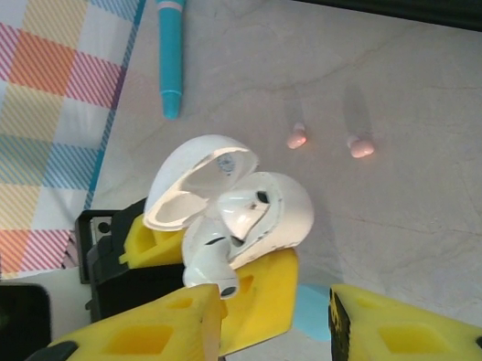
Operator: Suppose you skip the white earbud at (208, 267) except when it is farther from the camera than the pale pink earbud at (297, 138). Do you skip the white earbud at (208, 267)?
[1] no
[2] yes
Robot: [2]
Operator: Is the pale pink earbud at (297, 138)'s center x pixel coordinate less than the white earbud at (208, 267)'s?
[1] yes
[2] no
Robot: [2]
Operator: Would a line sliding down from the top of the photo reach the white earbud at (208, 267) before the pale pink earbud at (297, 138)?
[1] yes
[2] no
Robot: [2]
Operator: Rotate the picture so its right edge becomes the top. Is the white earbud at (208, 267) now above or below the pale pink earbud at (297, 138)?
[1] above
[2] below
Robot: [2]
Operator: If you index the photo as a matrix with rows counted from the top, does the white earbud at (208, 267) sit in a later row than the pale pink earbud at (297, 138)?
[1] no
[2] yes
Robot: [2]
